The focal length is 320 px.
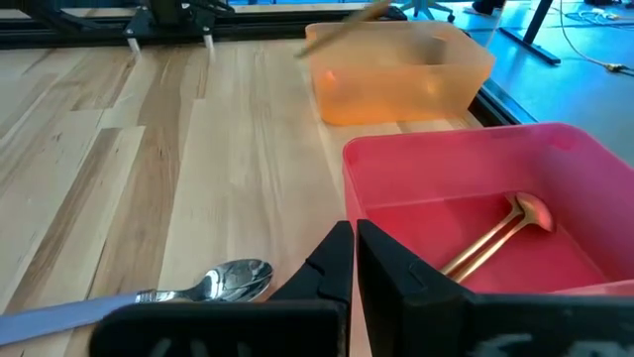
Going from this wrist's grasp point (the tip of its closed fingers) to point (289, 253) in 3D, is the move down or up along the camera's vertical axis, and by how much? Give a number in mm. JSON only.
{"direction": "down", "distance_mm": 35}

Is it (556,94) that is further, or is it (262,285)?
(556,94)

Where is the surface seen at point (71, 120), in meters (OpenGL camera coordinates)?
(-0.268, 0.063, -0.341)

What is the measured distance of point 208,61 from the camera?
1.482 ft

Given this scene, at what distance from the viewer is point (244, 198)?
0.885 ft

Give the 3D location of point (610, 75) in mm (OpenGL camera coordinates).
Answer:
(2147, 770, -2381)

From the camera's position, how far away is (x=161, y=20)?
47.8 centimetres

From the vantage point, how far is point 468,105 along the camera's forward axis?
357 mm

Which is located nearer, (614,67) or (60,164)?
(60,164)

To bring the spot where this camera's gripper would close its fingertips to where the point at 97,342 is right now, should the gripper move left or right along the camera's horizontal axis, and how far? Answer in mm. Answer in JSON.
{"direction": "left", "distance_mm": 36}

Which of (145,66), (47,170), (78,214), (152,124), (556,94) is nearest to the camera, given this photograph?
(78,214)

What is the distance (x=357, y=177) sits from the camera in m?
0.243

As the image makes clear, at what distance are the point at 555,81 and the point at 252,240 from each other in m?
2.794

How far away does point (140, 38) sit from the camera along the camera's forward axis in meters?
0.464

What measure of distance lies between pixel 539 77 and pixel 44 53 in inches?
110.49

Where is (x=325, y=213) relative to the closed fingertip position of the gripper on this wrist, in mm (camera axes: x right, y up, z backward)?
(-8, -9, -153)

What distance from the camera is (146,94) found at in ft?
1.262

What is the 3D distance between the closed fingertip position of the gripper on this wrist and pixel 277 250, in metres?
0.138

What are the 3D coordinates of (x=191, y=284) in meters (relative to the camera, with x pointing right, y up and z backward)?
(-0.087, -0.070, -0.214)

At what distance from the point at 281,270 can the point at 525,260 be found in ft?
0.579

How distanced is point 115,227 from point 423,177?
242mm

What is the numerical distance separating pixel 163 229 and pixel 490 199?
0.877 ft

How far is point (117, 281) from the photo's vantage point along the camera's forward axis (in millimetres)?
213

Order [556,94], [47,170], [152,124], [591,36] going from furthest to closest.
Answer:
[591,36]
[556,94]
[152,124]
[47,170]

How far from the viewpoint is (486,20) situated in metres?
3.102

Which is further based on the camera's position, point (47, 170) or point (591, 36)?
point (591, 36)

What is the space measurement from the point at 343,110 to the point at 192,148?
0.512 ft
